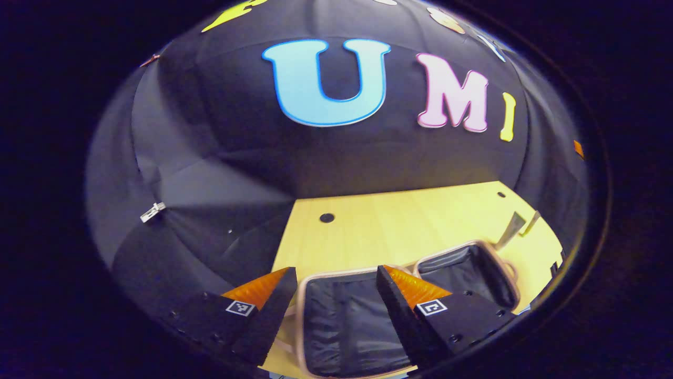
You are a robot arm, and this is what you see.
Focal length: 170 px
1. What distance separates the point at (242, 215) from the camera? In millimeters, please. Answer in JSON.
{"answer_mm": 511}
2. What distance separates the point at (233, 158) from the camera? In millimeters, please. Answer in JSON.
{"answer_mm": 446}
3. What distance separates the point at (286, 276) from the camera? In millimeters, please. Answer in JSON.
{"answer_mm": 122}
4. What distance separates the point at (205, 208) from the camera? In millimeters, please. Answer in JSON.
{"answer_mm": 399}
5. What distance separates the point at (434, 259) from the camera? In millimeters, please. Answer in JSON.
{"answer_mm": 290}
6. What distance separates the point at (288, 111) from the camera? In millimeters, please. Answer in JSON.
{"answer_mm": 352}
